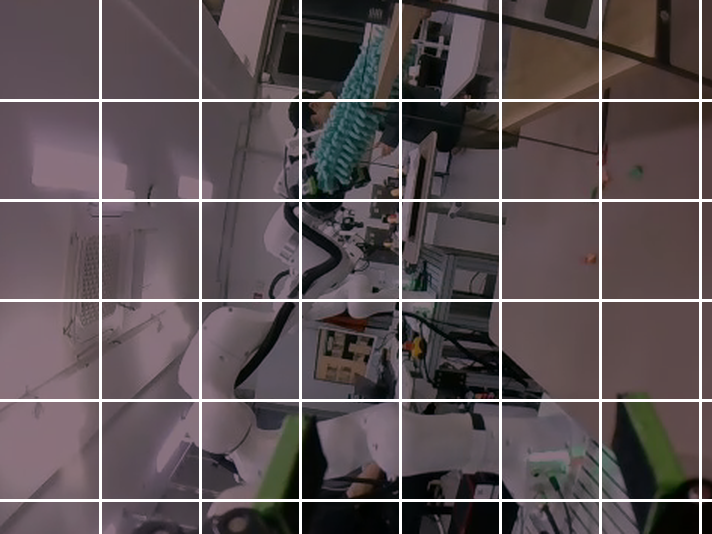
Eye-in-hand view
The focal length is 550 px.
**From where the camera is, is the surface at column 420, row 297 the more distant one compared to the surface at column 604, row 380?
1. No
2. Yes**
2

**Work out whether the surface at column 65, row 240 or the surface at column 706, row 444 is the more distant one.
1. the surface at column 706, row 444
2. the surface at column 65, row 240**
2

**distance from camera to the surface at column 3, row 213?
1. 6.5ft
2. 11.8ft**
1

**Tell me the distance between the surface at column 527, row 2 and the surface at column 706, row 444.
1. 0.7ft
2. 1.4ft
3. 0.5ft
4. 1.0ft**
2

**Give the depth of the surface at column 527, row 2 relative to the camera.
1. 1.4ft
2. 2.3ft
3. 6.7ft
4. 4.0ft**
1

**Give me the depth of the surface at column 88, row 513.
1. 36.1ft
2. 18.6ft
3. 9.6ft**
3

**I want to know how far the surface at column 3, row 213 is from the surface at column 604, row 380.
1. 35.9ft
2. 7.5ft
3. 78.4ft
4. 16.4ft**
2

